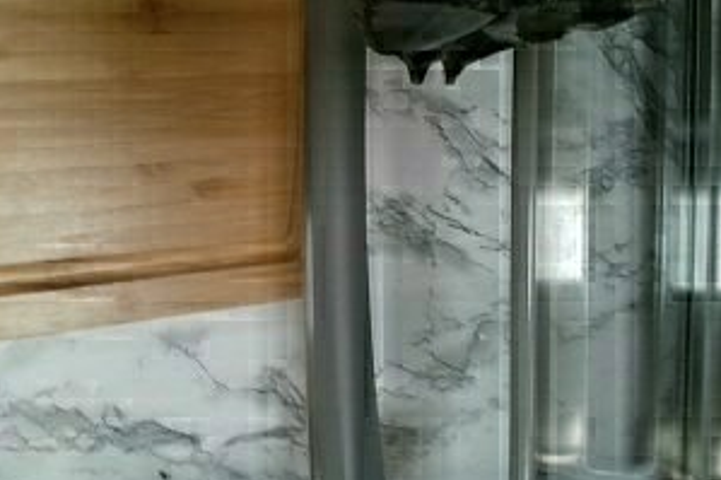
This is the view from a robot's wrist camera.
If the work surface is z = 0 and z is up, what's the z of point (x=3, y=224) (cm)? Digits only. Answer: 2
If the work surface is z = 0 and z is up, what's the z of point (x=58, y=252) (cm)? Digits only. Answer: 2
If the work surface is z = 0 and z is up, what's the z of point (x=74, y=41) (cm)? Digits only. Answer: 2
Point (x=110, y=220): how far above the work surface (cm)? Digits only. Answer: 2
